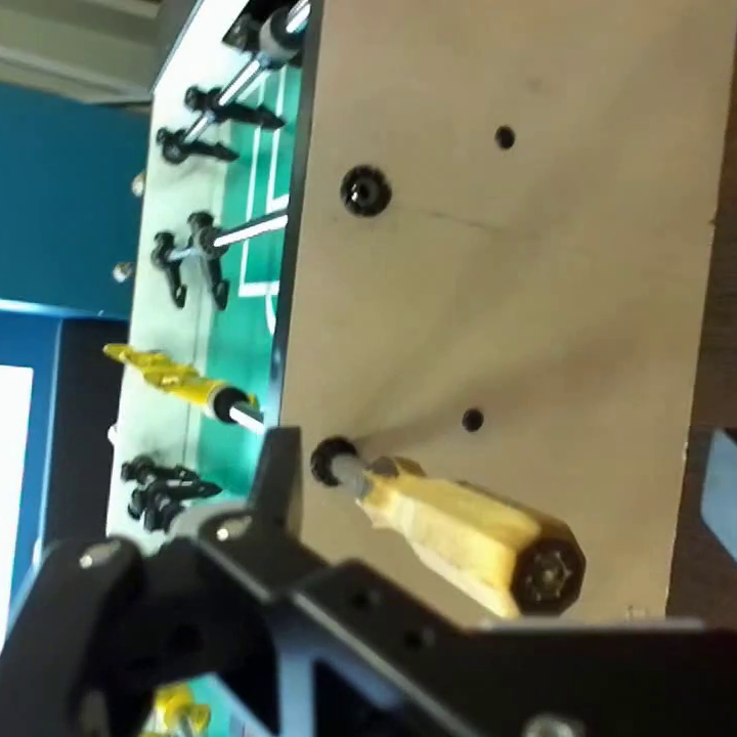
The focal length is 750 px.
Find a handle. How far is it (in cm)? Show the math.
Position in the image: (467, 532)
Edges: (428, 568), (463, 481)
Size in the image = √((463 − 428)² + (568 − 481)²) = 94 px
Actual size ≈ 3.5 cm
Distance from the camera = focal length × actual size / size in the image = 750 × 3.5 / 94 = 27.9 cm
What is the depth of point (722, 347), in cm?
117.6
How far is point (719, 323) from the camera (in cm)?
118.3
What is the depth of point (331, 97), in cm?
39.5
